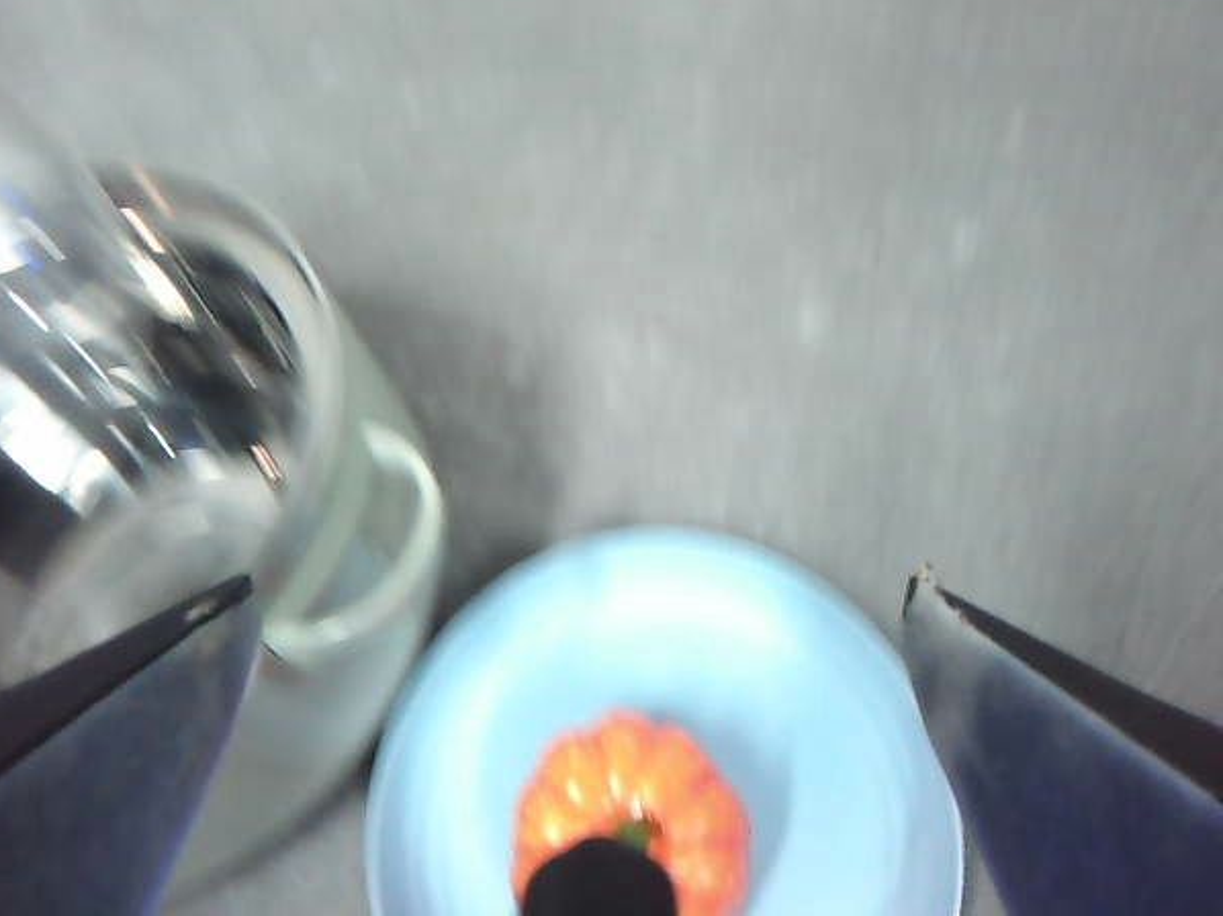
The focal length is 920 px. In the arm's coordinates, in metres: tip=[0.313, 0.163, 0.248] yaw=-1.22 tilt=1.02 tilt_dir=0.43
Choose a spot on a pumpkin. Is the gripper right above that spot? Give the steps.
Pumpkin: at (630, 820)
Spot straight below the gripper: (652, 905)
Error right in the image ≈ -0.004 m
Error up in the image ≈ 0.013 m
Image right, in the arm's axes = (cos(yaw), sin(yaw)) = (cos(-1.22), sin(-1.22)) = (0.344, -0.939)
Image up, in the arm's axes = (-sin(yaw), cos(yaw)) = (0.939, 0.344)
Move = error right * image right + error up * image up = -0.004 * (0.344, -0.939) + 0.013 * (0.939, 0.344) = (0.011, 0.008) m
Target = tip + move = (0.313, 0.163) + (0.011, 0.008) = (0.324, 0.171) m
Distance to move = sqrt(0.011^2 + 0.008^2) = 0.014 m
Lined up (within 0.02 m)? 0.014 < 0.02, so yes
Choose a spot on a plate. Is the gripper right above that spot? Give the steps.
Plate: at (812, 651)
Spot straight below the gripper: (652, 905)
Error right in the image ≈ 0.064 m
Error up in the image ≈ 0.083 m
Image right, in the arm's axes = (cos(yaw), sin(yaw)) = (cos(-1.22), sin(-1.22)) = (0.344, -0.939)
Image up, in the arm's axes = (-sin(yaw), cos(yaw)) = (0.939, 0.344)
Move = error right * image right + error up * image up = 0.064 * (0.344, -0.939) + 0.083 * (0.939, 0.344) = (0.100, -0.032) m
Target = tip + move = (0.313, 0.163) + (0.100, -0.032) = (0.413, 0.131) m
Distance to move = sqrt(0.100^2 + (-0.032)^2) = 0.105 m
Lined up (within 0.02 m)? 0.105 >= 0.02, so no
